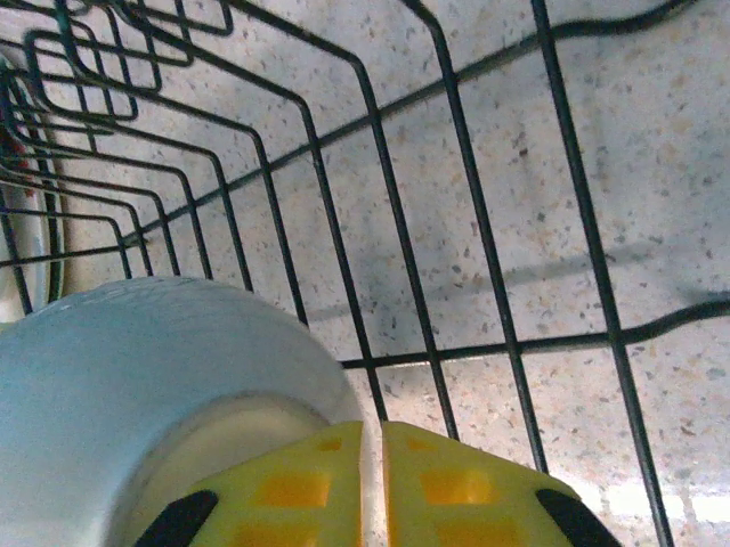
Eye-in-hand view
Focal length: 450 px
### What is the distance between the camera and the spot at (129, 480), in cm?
7.2 centimeters.

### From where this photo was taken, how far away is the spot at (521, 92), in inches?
5.2 inches.

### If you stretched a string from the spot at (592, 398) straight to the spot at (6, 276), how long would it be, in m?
0.393 meters.

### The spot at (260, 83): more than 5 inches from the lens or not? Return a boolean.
True

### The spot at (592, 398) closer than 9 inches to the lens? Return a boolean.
True

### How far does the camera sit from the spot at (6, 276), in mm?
331 millimeters.

